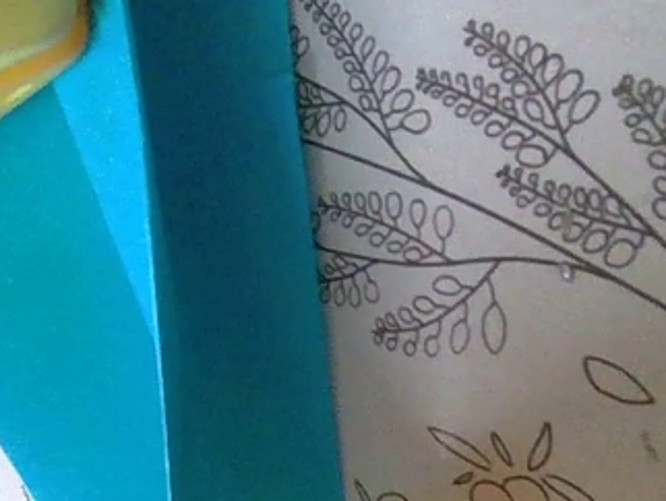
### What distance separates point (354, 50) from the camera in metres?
~0.089 m

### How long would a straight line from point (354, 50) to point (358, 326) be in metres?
~0.030 m

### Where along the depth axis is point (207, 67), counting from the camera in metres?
~0.087 m

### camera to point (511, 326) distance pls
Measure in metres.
~0.079 m

